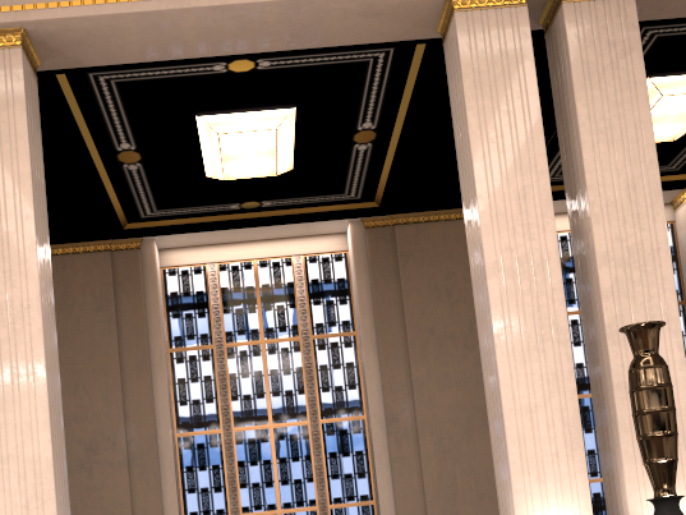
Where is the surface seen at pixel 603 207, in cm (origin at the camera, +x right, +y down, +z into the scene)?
(241, -44, 1073)

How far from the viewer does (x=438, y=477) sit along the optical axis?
54.4ft

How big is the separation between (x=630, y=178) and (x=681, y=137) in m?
5.81

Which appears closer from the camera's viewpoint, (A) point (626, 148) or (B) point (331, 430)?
(A) point (626, 148)

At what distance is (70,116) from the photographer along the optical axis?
1293cm

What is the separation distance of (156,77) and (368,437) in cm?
716

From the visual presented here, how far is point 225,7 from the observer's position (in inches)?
429

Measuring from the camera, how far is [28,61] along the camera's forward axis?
11.1 meters

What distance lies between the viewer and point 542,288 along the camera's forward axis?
10.5 m

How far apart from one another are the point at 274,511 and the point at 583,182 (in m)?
8.26

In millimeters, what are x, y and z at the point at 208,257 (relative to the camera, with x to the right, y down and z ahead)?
(-2118, 9, 17937)

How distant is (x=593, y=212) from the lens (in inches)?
422

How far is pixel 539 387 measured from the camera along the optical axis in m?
10.2

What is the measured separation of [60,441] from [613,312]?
17.2 ft

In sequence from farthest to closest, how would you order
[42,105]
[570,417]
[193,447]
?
[193,447]
[42,105]
[570,417]

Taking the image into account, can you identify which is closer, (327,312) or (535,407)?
(535,407)

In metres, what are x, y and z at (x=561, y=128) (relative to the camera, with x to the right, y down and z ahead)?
(2.14, -1.24, 11.51)

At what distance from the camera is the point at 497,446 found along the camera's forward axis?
10465 millimetres

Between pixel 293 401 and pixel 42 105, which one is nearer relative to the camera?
pixel 42 105

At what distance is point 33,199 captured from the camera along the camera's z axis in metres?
10.5

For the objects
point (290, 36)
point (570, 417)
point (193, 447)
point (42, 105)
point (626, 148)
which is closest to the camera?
point (570, 417)

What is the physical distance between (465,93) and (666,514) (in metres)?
4.40

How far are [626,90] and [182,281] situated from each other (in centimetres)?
876
